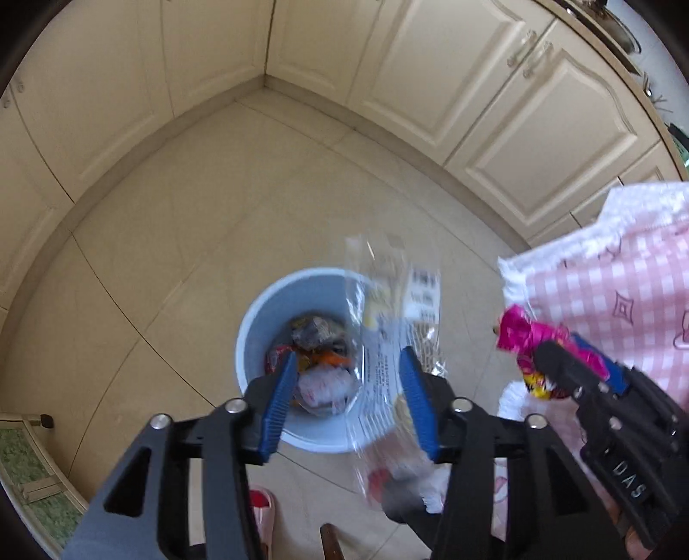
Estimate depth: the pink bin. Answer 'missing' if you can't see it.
missing
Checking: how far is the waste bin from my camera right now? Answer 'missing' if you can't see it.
~33.3 cm
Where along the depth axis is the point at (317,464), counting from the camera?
~49.0 cm
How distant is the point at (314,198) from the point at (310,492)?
~75.8 cm
